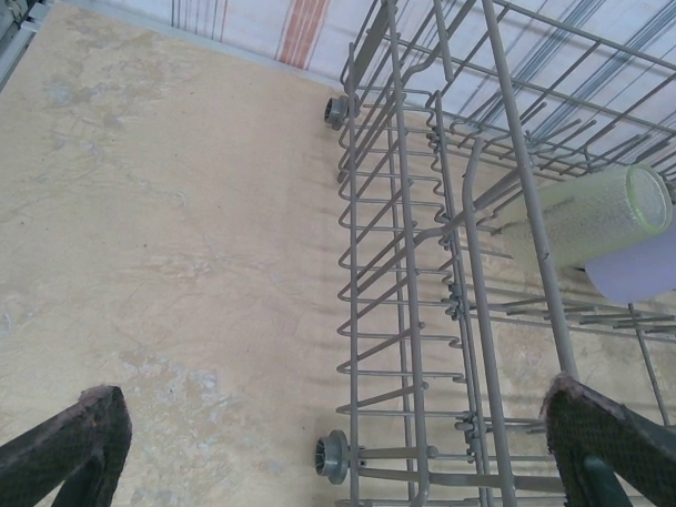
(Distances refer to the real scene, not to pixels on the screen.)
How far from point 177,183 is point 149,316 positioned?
0.125 m

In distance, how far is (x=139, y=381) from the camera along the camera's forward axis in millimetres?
306

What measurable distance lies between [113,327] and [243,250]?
11.9cm

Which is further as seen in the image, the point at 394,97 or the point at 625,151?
the point at 625,151

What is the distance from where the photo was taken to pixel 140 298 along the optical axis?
330 millimetres

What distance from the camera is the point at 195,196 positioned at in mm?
384

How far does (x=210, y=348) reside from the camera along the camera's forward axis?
1.090 ft

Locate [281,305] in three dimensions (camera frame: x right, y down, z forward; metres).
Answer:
(-0.048, 0.044, 0.368)

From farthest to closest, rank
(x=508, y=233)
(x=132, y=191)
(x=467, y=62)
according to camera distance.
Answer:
(x=467, y=62)
(x=508, y=233)
(x=132, y=191)

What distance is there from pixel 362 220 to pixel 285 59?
0.761 ft

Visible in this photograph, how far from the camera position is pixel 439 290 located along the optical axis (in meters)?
0.431

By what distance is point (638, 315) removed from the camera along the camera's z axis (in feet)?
1.646

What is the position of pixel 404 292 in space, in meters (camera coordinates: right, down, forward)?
(0.064, 0.037, 0.416)

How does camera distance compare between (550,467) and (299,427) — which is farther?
(550,467)

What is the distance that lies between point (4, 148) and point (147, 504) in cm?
29.8

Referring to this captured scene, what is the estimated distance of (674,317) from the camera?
51.6 centimetres

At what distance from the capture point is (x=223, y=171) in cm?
40.6

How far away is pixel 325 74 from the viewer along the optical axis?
1.749 feet

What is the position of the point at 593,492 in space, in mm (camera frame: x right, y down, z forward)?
(46, 43, 78)

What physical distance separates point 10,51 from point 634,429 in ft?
1.692

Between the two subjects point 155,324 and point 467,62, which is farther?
point 467,62

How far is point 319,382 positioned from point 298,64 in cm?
37.7

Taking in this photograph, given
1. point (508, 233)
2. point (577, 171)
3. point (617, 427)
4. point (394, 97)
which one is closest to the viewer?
point (617, 427)
